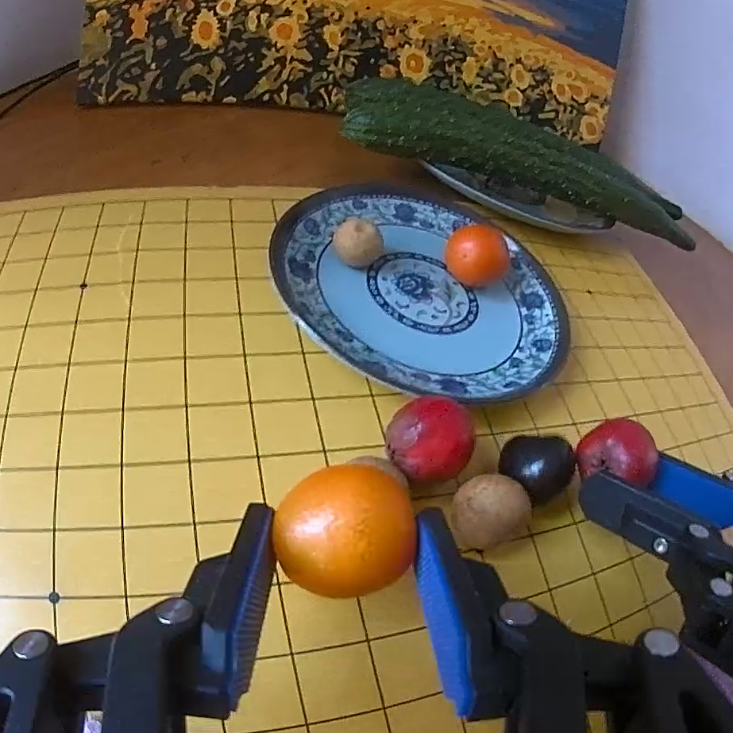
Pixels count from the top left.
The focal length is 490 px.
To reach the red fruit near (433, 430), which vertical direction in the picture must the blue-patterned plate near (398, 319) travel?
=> Down.
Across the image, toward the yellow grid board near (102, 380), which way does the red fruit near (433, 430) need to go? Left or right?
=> Left.
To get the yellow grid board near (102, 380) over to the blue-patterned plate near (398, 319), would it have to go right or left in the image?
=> Right.
